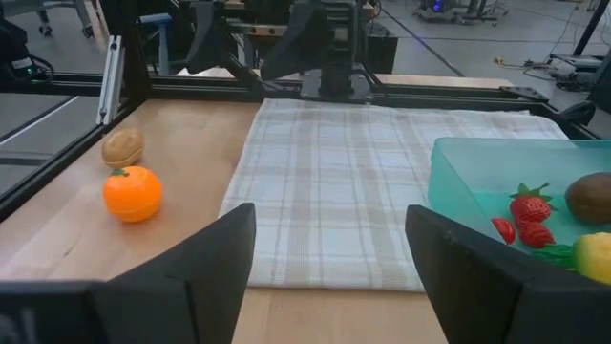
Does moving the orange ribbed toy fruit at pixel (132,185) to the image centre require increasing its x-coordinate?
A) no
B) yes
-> B)
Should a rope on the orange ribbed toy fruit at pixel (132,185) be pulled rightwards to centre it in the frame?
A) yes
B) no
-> A)
